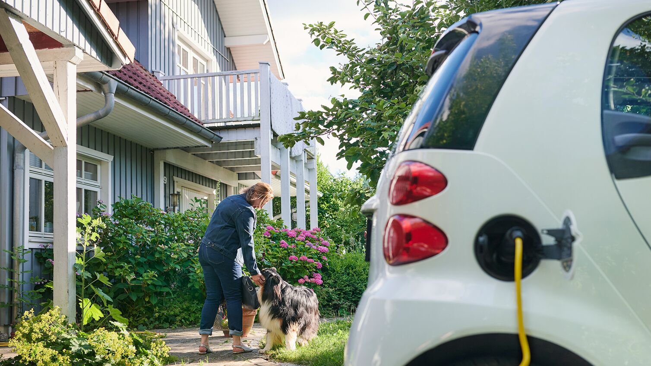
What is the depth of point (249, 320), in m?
6.39
